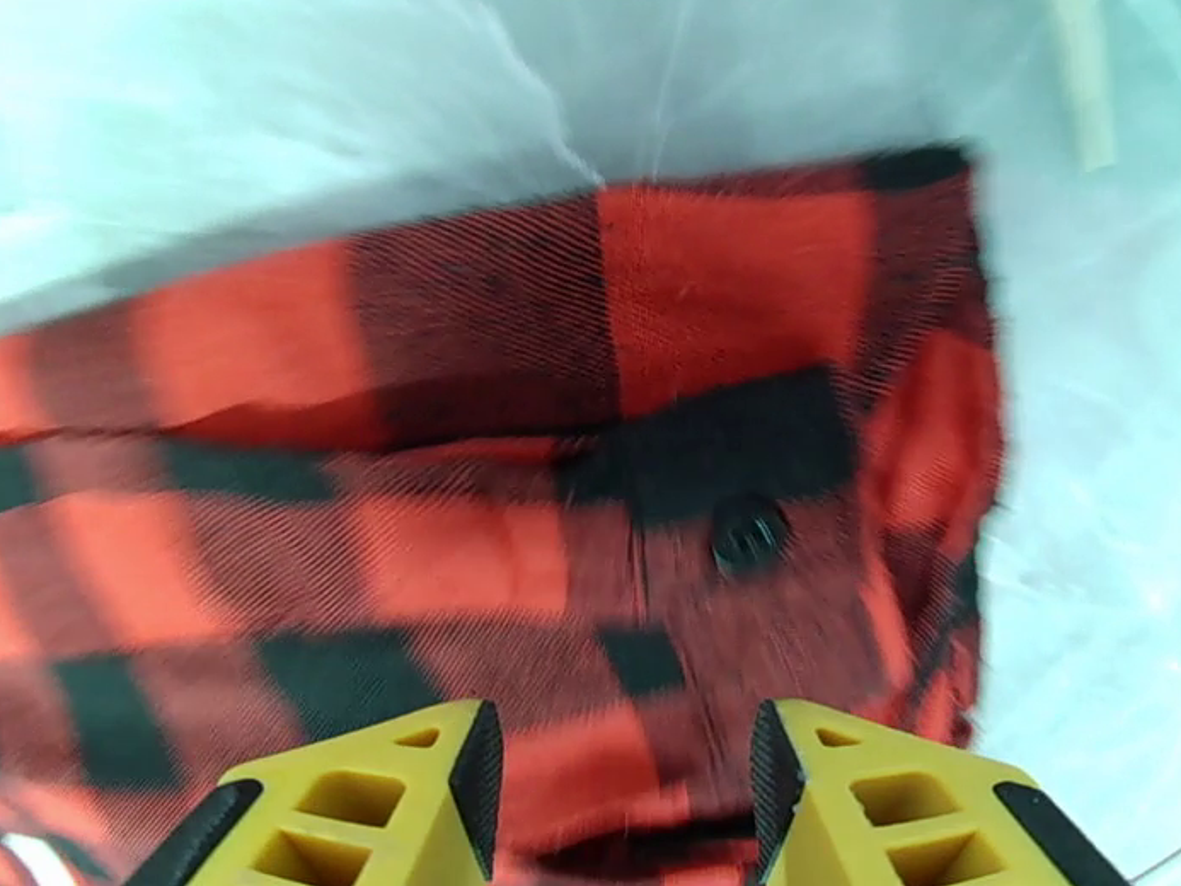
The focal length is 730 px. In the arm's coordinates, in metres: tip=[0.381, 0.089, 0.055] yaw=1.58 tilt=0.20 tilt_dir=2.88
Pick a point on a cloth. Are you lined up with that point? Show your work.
Cloth: at (626, 464)
Spot straight below the gripper: (627, 589)
Offset right in the picture ≈ 0.000 m
Offset up in the picture ≈ 0.023 m
Picture right, in the arm's axes = (cos(yaw), sin(yaw)) = (cos(1.58), sin(1.58)) = (-0.009, 1.000)
Picture up, in the arm's axes = (-sin(yaw), cos(yaw)) = (-1.000, -0.009)
Move = offset right * picture right + offset up * picture up = 0.000 * (-0.009, 1.000) + 0.023 * (-1.000, -0.009) = (-0.023, 0.000) m
New position = tip + move = (0.381, 0.089) + (-0.023, 0.000) = (0.358, 0.089) m
Distance to move = sqrt((-0.023)^2 + 0.000^2) = 0.023 m
Lined up (within 0.02 m)? 0.023 >= 0.02, so no
